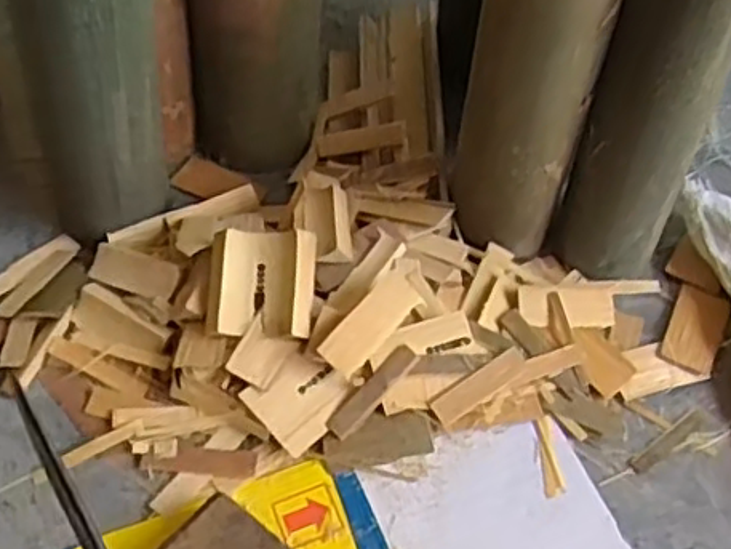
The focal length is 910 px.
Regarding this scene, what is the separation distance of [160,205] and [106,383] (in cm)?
15.2

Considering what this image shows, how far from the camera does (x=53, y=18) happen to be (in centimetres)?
53.9

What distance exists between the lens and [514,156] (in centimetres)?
60.8

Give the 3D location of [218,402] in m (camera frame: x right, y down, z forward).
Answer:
(-0.096, 0.084, 0.596)

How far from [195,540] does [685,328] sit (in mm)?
377

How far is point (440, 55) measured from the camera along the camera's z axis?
78.6 centimetres

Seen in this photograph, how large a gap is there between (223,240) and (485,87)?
7.93 inches

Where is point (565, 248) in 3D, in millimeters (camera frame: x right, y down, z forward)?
(153, -20, 689)

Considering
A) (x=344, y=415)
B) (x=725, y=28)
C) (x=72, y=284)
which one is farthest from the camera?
(x=72, y=284)

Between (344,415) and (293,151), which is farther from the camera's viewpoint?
(293,151)

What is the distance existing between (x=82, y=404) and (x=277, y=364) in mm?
134

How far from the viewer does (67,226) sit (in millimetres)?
677

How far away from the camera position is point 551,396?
610 mm

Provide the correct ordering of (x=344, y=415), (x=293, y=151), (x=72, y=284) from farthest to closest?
(x=293, y=151)
(x=72, y=284)
(x=344, y=415)

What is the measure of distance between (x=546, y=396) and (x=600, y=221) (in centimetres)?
13.6

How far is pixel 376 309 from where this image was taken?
606mm

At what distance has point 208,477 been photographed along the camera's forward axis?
0.579m

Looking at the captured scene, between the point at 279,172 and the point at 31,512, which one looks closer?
the point at 31,512

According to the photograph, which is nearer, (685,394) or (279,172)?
(685,394)

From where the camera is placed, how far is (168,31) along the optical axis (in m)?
0.661

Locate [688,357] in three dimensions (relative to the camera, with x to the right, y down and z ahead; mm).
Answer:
(233, 60, 643)

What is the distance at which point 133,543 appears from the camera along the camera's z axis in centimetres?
53.5
